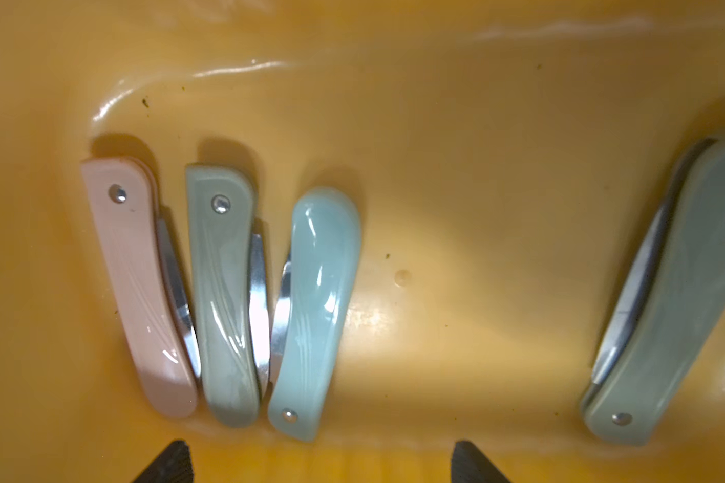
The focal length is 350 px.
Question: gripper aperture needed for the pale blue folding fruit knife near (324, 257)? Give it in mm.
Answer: 26 millimeters

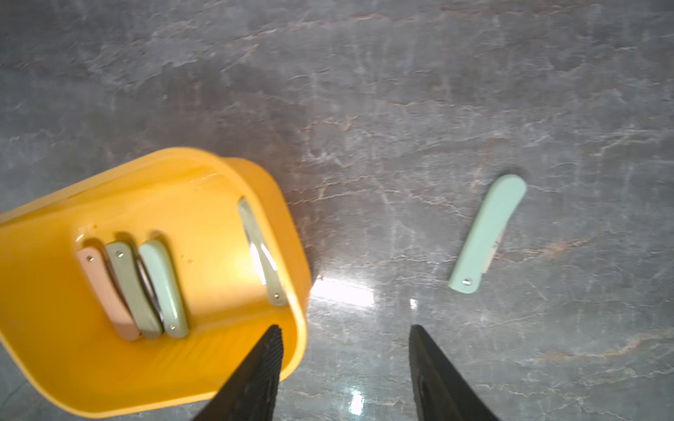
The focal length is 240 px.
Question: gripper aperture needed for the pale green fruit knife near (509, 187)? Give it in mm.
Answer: 24 millimeters

